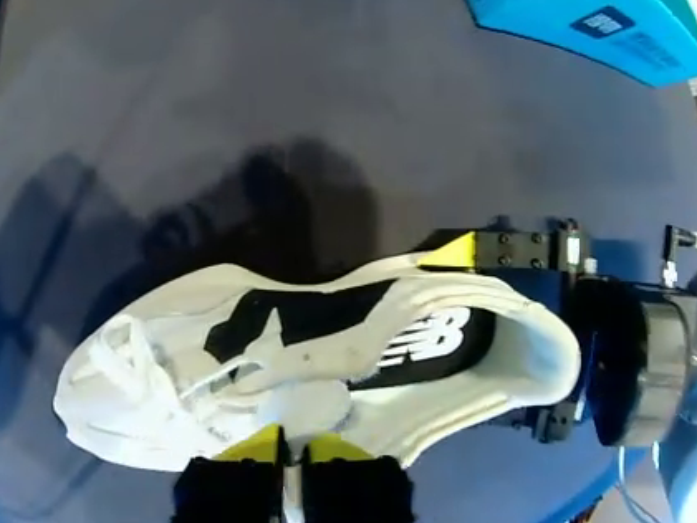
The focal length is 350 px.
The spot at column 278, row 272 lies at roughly 8.4 inches from the camera.
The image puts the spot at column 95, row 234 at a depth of 7.1 inches.
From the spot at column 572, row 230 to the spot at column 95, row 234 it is 11.3 inches.
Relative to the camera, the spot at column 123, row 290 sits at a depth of 7.4 inches.
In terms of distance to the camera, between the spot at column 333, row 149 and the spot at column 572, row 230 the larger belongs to the spot at column 333, row 149.
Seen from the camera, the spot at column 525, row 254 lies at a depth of 7.1 inches.
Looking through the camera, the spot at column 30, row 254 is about 6.6 inches away.
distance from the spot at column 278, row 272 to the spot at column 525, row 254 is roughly 5.8 inches
